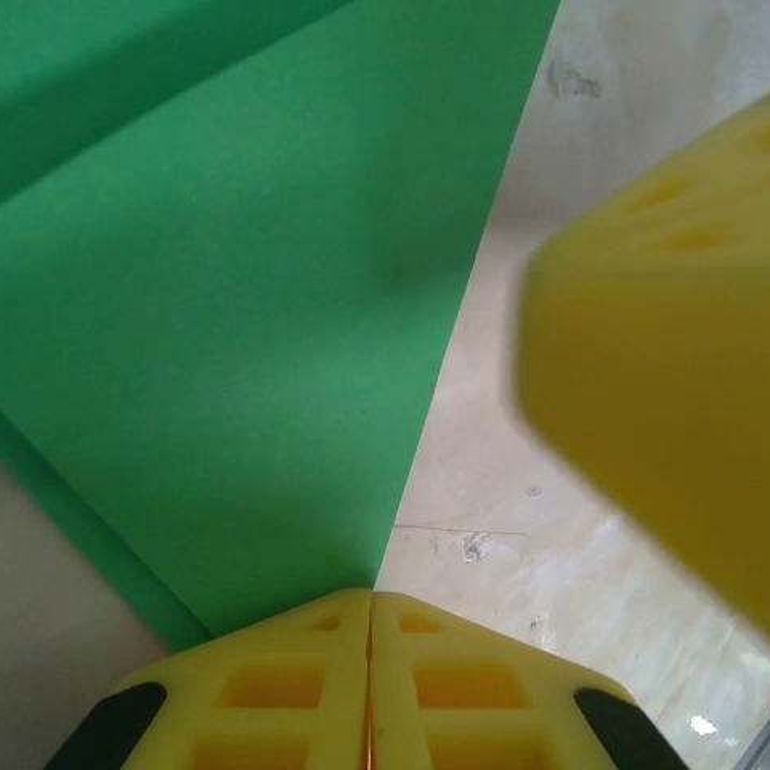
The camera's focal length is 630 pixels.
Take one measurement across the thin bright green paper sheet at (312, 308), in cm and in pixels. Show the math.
True span: about 5.7 cm
Edges: (186, 92), (407, 470)
Span in pixels = sqrt((407 - 186)^2 + (470 - 92)^2) = 438 px
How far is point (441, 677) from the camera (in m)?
0.071
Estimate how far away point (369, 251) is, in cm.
8.3
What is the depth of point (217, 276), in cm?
7.0
